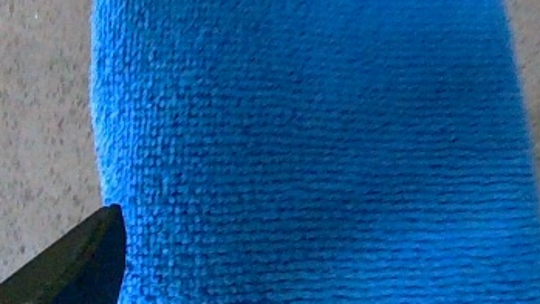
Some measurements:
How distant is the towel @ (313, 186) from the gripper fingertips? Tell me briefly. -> The Euclidean distance from the gripper fingertips to the towel @ (313, 186) is 35 mm.
